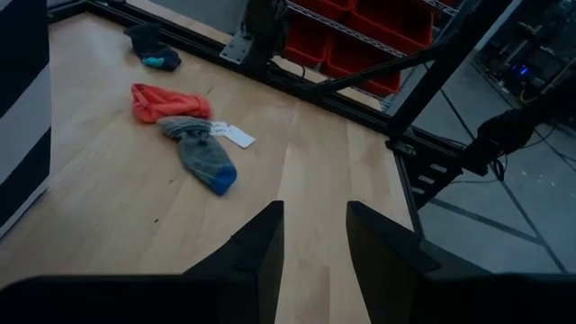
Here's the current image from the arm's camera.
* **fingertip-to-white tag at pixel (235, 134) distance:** 0.403 metres.
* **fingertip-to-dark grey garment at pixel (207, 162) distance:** 0.324 metres.
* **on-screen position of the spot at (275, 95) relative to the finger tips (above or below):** Above.
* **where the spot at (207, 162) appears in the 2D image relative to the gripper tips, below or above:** Above.
